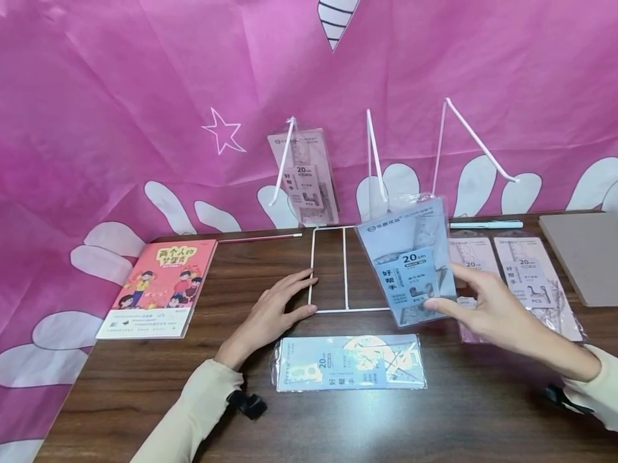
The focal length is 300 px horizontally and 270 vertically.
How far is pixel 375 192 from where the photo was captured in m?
0.560

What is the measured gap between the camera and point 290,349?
48.2cm

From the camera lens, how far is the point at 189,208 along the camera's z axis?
63.0cm

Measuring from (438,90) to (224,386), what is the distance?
54.7 cm

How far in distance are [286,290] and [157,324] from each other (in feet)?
0.795

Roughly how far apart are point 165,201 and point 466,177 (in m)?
0.591

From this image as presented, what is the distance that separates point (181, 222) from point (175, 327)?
0.808ft

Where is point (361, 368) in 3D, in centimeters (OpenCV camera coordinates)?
(8.1, 23.2, 44.7)

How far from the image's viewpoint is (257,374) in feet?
1.568

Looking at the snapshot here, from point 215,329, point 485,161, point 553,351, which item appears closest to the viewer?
point 553,351

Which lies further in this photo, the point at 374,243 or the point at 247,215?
the point at 247,215

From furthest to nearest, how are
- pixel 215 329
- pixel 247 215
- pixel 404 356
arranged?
pixel 247 215, pixel 215 329, pixel 404 356

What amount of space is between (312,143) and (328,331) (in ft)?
1.116

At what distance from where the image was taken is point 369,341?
1.528ft

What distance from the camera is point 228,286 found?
1.962 feet

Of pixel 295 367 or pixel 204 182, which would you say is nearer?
pixel 295 367

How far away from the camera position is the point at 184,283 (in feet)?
2.009

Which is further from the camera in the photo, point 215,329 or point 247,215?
point 247,215

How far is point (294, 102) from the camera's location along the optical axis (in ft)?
1.356

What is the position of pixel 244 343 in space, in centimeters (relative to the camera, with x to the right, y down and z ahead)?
(-9.4, 18.4, 45.1)

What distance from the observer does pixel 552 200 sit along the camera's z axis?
547 millimetres

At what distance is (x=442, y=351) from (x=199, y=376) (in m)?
0.355

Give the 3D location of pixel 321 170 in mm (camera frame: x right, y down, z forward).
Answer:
(21, -112, 487)
